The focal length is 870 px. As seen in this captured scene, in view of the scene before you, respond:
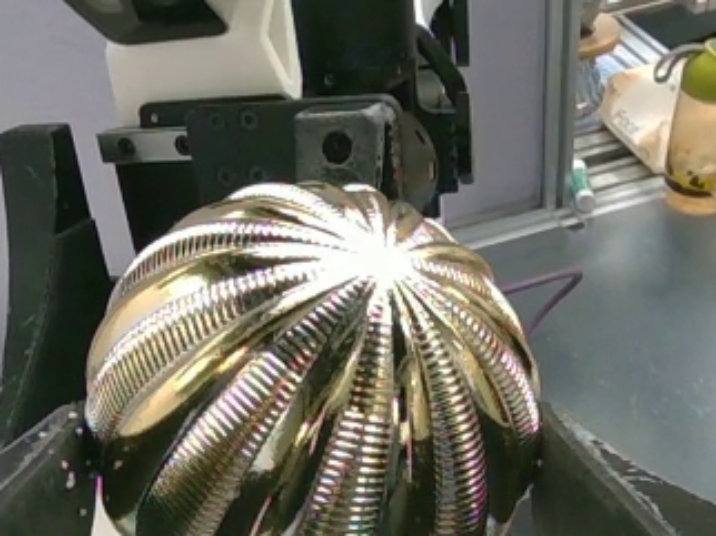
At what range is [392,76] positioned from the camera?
1.025ft

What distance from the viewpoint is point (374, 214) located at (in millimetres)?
144

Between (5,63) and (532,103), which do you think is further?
(532,103)

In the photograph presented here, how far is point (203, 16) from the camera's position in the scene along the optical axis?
23.9 centimetres

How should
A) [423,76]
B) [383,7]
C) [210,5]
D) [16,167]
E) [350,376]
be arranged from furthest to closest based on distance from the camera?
[423,76] > [383,7] > [16,167] > [210,5] > [350,376]

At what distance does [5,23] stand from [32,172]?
1.813 ft

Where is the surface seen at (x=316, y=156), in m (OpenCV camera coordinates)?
(-0.011, -0.028, 0.224)

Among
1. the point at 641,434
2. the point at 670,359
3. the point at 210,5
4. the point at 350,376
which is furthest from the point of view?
the point at 670,359

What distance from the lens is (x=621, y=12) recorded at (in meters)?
1.324

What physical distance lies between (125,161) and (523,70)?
693 mm

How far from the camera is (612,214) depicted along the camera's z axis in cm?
96.0

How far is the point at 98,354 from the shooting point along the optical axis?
5.38 inches

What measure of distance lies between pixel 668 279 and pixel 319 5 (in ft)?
2.180

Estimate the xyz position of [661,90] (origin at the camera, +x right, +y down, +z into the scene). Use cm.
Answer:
(34.6, -20.2, 101.4)

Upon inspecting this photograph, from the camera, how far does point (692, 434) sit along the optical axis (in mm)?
716

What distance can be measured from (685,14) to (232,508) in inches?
55.75

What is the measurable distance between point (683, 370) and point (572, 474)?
703 mm

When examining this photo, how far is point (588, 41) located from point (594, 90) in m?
0.096

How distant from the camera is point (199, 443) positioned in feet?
0.406

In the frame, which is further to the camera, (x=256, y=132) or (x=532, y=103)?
(x=532, y=103)

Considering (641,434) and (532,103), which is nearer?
(641,434)

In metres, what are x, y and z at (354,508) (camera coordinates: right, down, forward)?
(-0.001, 0.035, 0.124)

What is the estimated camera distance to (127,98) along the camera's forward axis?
0.874 ft
